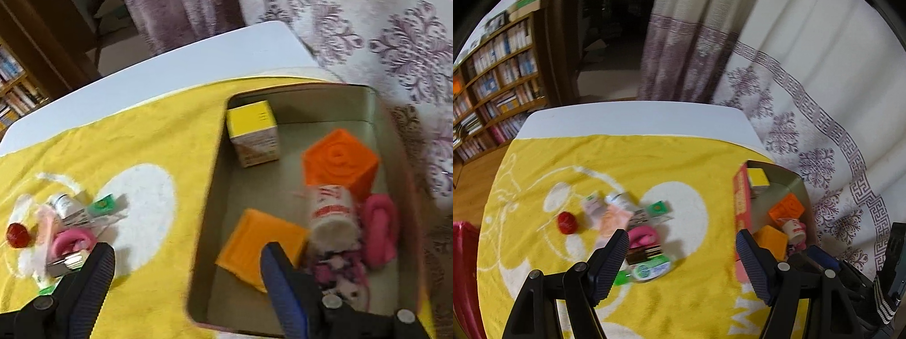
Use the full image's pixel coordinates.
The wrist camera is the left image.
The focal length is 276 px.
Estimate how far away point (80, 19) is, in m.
2.214
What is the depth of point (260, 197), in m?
0.281
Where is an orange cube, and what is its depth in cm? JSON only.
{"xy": [341, 162], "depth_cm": 21.1}
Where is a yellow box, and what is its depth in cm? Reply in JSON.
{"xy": [253, 132], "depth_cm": 26.5}
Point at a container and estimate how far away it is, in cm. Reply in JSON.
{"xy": [300, 94], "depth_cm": 28.2}
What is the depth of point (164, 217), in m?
0.313
